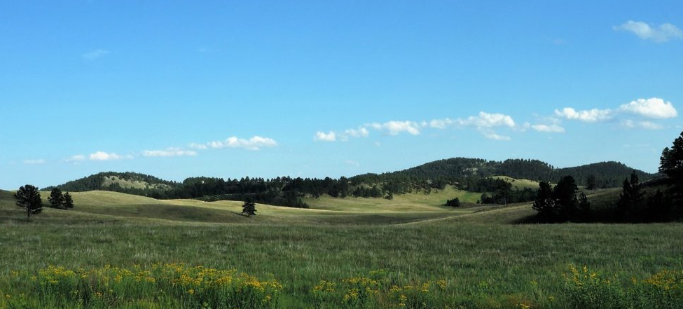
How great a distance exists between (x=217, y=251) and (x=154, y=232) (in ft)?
27.7

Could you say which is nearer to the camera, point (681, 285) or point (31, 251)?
point (681, 285)

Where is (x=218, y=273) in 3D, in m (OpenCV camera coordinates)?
(-2.81, 2.73, 11.16)

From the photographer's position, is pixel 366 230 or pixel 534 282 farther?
pixel 366 230

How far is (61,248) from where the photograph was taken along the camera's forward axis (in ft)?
60.6

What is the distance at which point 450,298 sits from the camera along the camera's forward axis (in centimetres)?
945

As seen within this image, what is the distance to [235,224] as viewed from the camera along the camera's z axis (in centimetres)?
3576

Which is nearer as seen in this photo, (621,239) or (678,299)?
(678,299)

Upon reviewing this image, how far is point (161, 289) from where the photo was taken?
10233 mm

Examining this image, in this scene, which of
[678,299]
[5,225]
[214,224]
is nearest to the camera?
[678,299]

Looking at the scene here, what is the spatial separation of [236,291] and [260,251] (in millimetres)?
9623

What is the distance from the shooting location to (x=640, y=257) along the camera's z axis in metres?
16.4

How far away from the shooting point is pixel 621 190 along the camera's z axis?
7283 cm

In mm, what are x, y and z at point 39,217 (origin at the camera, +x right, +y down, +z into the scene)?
(-37098, 7756, 59635)

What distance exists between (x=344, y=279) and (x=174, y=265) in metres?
4.35

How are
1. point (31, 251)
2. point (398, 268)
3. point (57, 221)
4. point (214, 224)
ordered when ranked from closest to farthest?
point (398, 268) → point (31, 251) → point (214, 224) → point (57, 221)

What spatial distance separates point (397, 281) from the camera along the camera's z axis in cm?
1177

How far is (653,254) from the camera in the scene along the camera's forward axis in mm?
17604

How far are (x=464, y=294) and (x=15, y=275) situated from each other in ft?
34.9

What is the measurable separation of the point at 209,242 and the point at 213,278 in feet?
39.3

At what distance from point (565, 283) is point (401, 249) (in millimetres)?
10939

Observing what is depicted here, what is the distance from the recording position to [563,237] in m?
23.9

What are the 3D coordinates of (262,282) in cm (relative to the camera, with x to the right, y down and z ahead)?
(-165, 268, 1018)
